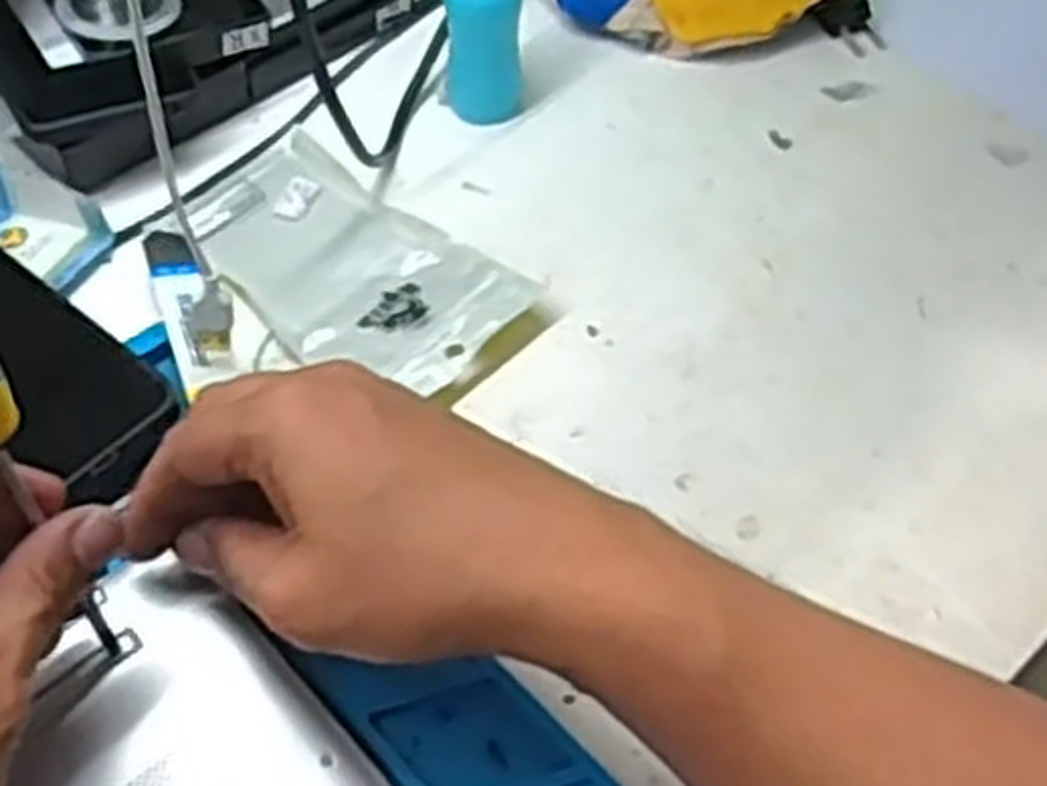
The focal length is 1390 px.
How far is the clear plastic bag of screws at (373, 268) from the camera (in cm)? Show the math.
Opposite edges: (221, 193), (493, 371)
Actual size ≈ 13.9 cm
Apparent size = sqrt((493 - 221)^2 + (371 - 193)^2) = 325 px
Depth = focal length * actual size / apparent size = 1390 * 13.9 / 325 = 59.4 cm
